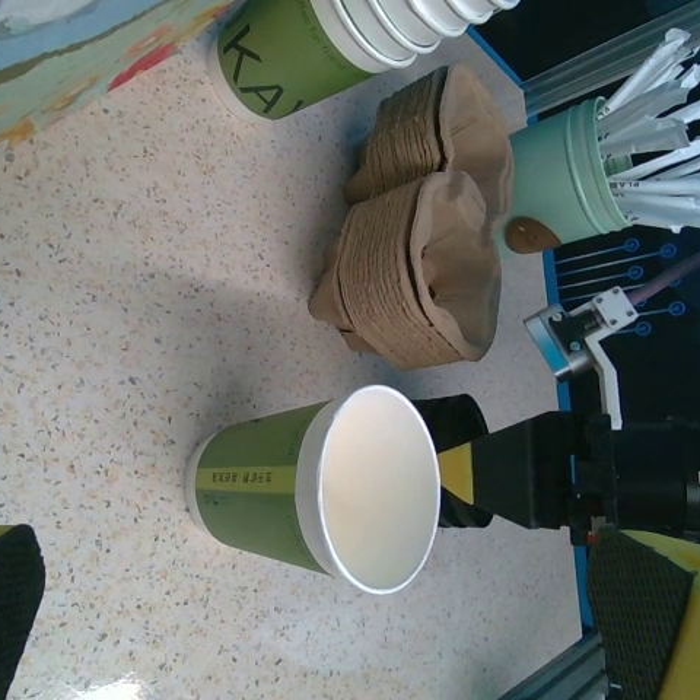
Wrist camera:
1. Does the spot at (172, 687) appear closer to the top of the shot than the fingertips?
No
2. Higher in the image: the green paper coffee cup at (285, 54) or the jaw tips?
The green paper coffee cup at (285, 54)
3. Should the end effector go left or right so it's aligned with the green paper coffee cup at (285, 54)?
left
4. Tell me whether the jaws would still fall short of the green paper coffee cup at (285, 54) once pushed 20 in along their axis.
No
